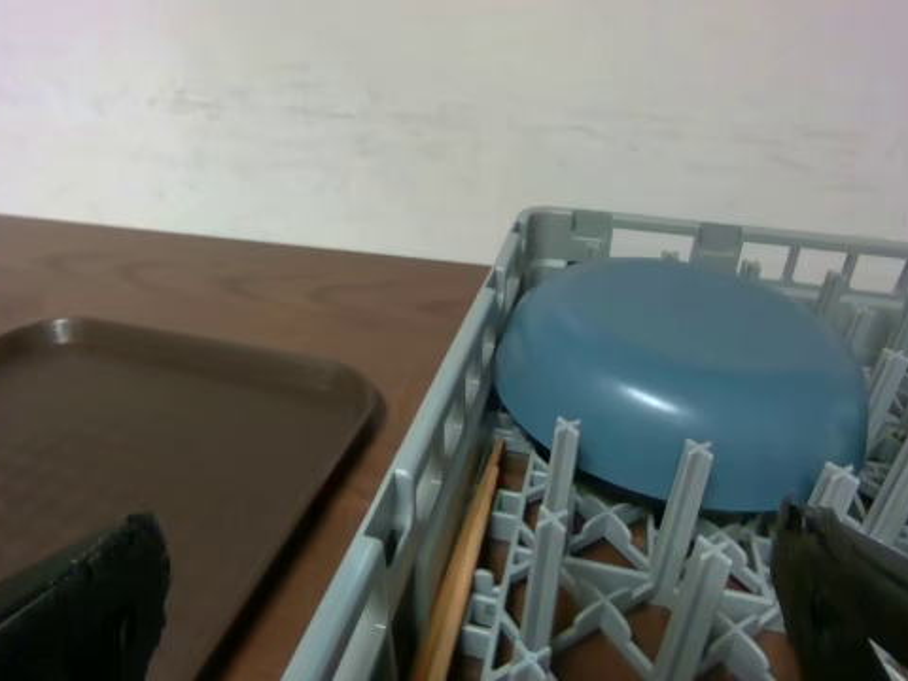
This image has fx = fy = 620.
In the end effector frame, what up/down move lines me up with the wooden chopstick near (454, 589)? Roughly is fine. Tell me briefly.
Move 141 mm down.
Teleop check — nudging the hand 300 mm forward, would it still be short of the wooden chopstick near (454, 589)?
nope
